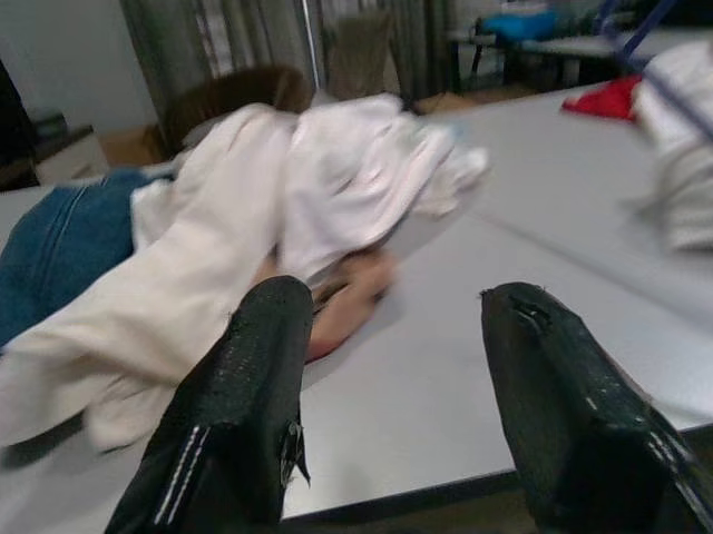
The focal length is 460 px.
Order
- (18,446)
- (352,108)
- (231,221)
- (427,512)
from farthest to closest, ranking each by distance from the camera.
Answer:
(352,108)
(231,221)
(18,446)
(427,512)

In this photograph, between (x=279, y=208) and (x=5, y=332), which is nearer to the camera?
(x=5, y=332)

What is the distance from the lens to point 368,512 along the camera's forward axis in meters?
0.207

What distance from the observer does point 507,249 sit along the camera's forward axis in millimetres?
381

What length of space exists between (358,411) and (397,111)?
34.9 cm

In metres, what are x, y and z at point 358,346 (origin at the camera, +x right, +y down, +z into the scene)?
(-0.001, 0.052, 0.299)

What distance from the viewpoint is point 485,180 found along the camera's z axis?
0.517 metres

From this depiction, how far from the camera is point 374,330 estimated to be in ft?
1.020

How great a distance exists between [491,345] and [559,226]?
34.5 centimetres

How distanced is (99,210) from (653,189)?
0.518 meters

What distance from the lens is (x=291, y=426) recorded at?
0.253ft

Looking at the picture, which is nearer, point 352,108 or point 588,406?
point 588,406

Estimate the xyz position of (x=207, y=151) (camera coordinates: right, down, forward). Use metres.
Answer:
(-0.129, -0.099, 0.384)

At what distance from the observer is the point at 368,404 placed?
25.6 cm

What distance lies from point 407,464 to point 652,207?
34.1cm

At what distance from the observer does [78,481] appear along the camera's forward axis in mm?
237

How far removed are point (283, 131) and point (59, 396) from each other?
0.268 meters

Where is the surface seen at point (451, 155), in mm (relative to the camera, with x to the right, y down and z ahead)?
(102, -124, 500)

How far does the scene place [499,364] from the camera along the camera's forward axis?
92 mm

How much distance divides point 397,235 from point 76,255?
0.272 meters

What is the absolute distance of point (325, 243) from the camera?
35.0cm

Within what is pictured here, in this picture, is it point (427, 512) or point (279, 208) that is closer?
point (427, 512)

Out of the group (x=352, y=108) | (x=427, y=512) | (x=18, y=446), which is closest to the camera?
(x=427, y=512)
